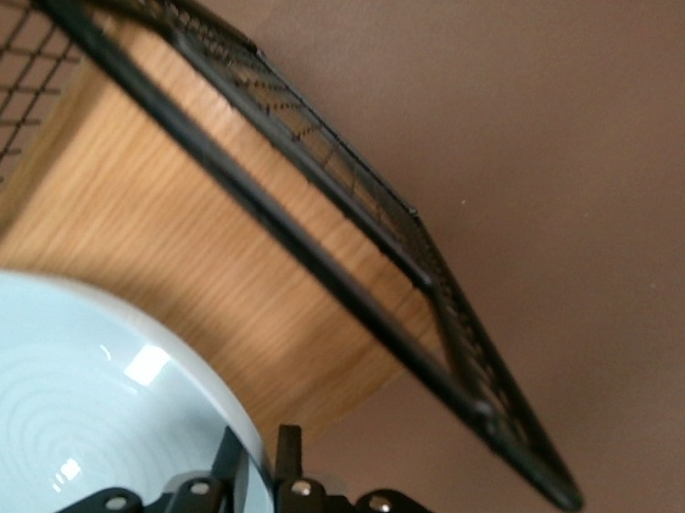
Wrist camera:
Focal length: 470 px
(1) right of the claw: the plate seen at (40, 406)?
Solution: no
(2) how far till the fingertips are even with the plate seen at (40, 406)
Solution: 20 mm
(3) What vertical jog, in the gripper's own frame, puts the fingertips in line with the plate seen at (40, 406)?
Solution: up: 10 mm
